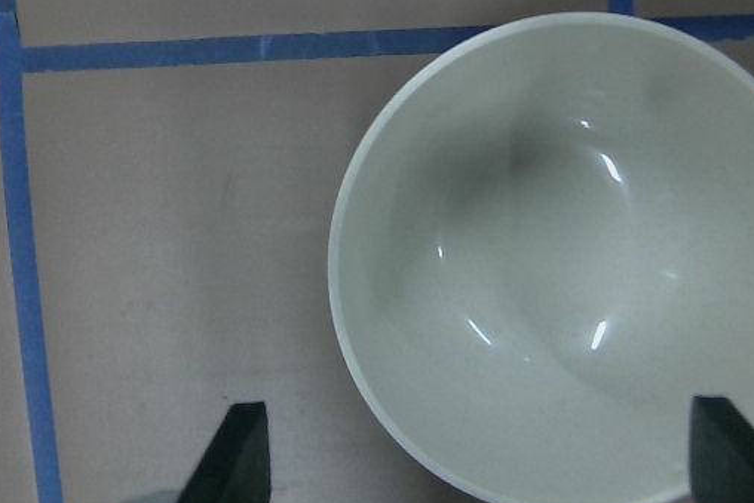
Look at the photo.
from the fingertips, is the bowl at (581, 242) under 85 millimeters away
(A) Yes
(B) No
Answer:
B
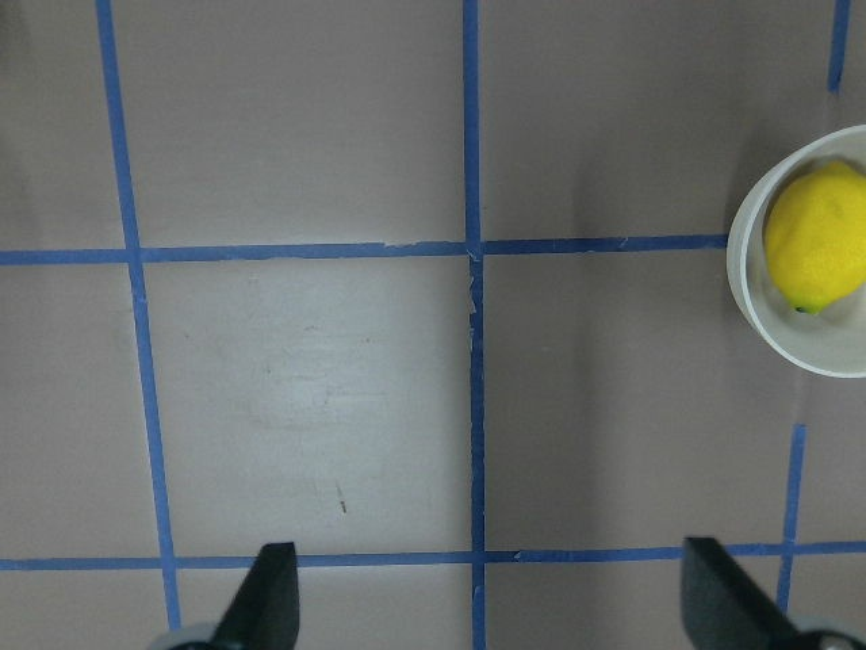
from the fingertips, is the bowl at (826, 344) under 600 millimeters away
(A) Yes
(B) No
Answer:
A
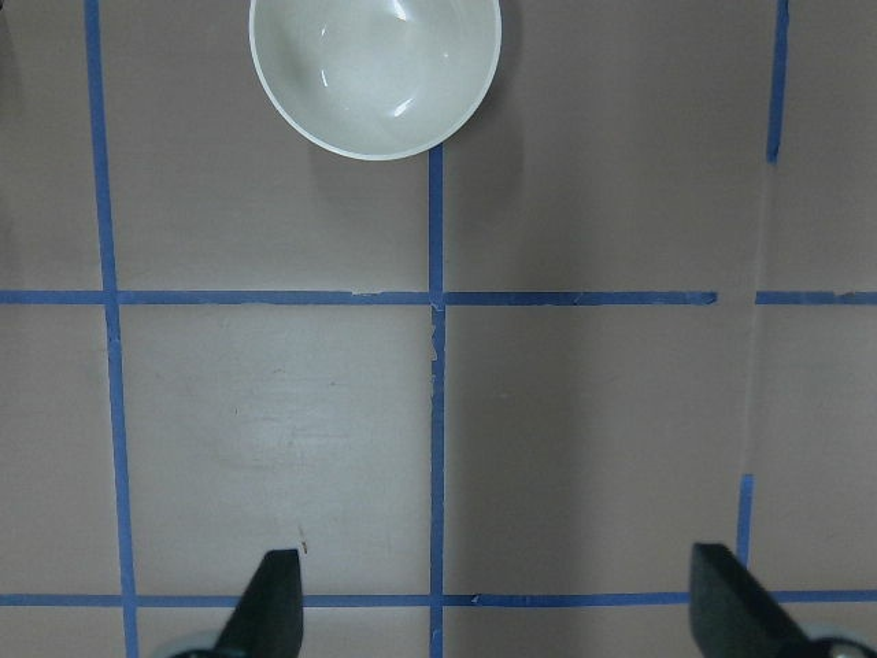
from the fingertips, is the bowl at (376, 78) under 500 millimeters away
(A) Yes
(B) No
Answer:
A
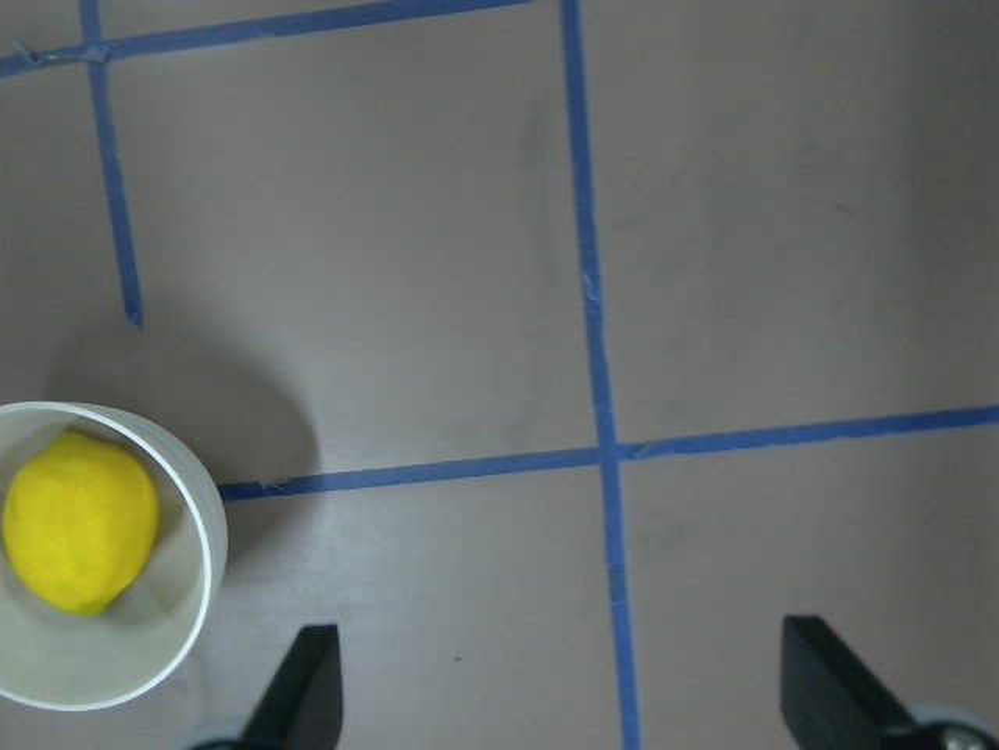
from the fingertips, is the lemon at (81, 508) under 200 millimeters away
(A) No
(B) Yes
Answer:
A
